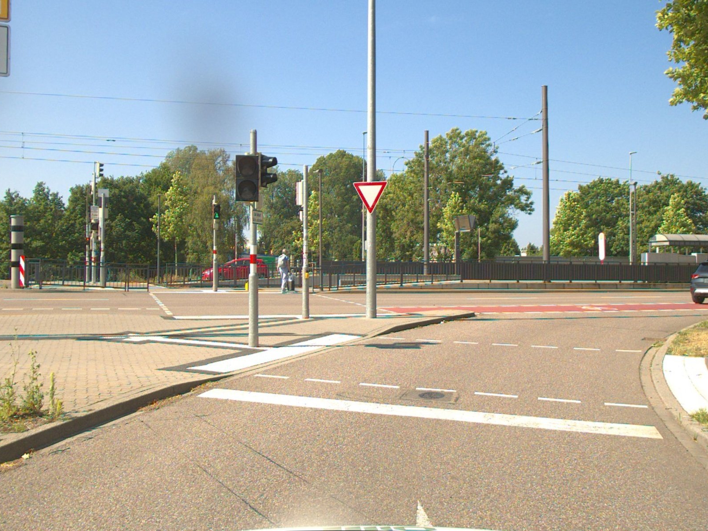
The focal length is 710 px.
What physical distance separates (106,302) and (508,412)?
51.9ft

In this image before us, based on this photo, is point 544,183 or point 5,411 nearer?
point 5,411

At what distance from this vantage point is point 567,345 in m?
13.1

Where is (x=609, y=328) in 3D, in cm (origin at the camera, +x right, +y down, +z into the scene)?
(574, 133, 1614)

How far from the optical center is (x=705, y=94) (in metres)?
15.1

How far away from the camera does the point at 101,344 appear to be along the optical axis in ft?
38.8

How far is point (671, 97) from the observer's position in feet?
45.6

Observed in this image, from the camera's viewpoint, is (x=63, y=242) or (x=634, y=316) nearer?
(x=634, y=316)

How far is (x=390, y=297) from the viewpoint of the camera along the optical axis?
25.2 metres

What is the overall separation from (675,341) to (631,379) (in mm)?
4099

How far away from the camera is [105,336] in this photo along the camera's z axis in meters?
13.0

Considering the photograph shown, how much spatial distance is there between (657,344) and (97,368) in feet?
32.3

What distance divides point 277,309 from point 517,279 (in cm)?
1574

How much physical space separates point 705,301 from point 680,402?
19.1 m

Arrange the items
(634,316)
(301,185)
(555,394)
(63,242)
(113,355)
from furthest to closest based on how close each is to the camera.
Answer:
(63,242) > (634,316) > (301,185) > (113,355) > (555,394)

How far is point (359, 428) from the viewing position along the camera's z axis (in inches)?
257

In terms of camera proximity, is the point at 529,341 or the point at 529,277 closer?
the point at 529,341

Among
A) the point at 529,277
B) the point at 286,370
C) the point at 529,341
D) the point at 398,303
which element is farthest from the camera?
the point at 529,277

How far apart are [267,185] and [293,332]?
3197 mm

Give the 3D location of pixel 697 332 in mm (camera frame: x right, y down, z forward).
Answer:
(6866, 1281, 14416)

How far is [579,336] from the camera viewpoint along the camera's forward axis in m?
14.3

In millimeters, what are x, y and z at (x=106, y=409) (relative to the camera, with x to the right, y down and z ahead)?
(-2304, 1277, 6630)

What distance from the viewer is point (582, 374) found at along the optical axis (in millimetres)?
9889
